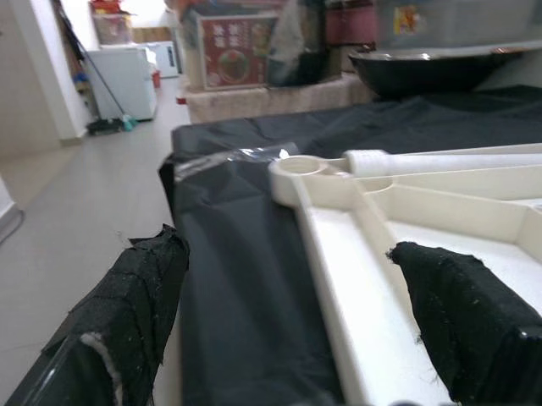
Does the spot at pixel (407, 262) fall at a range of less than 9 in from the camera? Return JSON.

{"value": true}

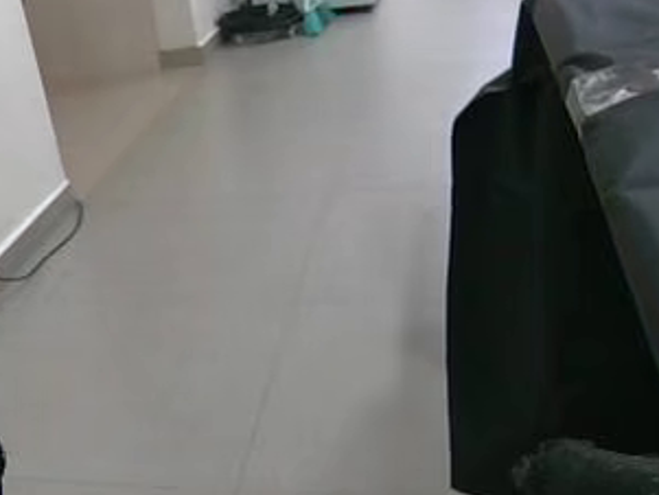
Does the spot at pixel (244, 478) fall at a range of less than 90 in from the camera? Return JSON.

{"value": true}

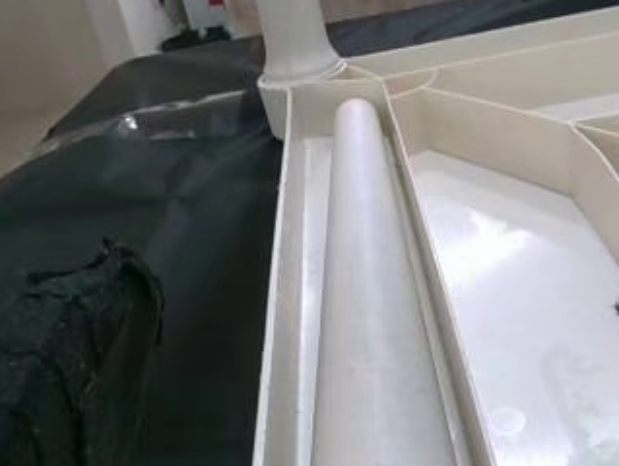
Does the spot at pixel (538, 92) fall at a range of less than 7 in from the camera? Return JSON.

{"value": false}

